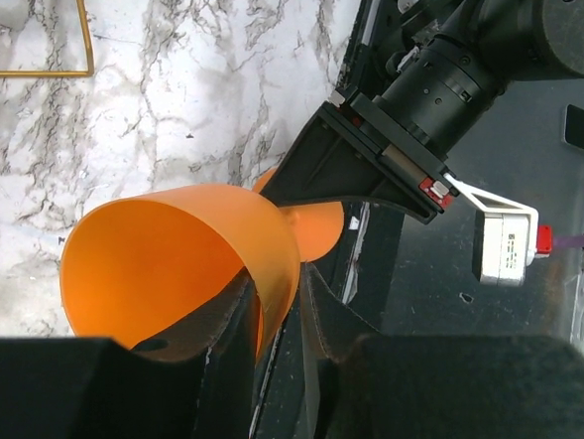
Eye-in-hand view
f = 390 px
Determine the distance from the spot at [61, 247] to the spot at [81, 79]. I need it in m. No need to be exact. approximately 0.16 m
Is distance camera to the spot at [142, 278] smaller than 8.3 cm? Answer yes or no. no
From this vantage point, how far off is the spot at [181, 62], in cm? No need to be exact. approximately 40 cm
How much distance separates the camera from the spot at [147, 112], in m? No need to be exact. approximately 0.38 m
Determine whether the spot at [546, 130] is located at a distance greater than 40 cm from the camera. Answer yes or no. yes
